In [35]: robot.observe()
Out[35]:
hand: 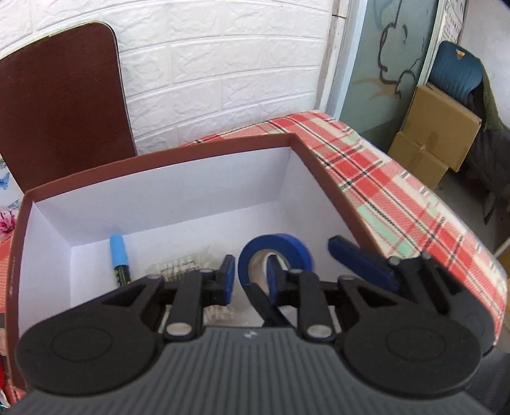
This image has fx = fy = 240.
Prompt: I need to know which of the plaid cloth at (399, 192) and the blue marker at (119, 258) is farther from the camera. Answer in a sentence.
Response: Of the plaid cloth at (399, 192) and the blue marker at (119, 258), the one with the larger depth is the plaid cloth.

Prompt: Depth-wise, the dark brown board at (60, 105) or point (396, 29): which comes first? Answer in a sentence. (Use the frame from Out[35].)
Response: Of the dark brown board at (60, 105) and point (396, 29), the lower depth value goes to the dark brown board at (60, 105).

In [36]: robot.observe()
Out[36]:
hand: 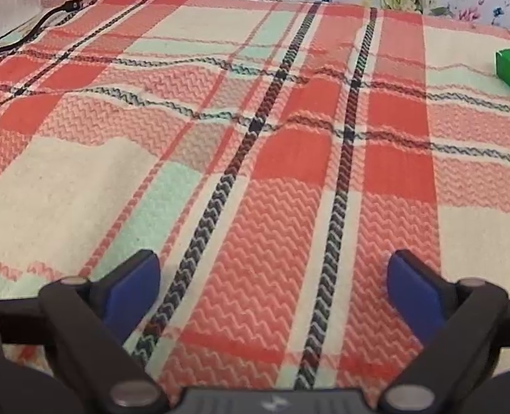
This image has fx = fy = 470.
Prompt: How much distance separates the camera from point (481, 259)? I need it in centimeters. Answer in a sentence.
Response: The distance between the lens and point (481, 259) is 15.6cm.

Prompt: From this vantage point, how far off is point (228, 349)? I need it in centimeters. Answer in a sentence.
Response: The estimated depth of point (228, 349) from the camera is 13.4cm.

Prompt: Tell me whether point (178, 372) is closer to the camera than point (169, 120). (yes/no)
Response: yes

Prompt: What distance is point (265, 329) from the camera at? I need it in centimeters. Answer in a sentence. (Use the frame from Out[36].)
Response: The camera is separated from point (265, 329) by 14.0cm.

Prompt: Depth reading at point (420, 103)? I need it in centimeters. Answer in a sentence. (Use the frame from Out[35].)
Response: Measured from the camera, point (420, 103) is 81.1cm away.

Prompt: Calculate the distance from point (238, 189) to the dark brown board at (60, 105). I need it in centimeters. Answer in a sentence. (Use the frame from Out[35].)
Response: The distance of point (238, 189) from the dark brown board at (60, 105) is about 26.1cm.

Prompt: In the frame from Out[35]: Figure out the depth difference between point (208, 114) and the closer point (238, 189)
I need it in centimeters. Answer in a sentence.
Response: Taking point (238, 189) as the reference, point (208, 114) is farther away by 15.1cm.

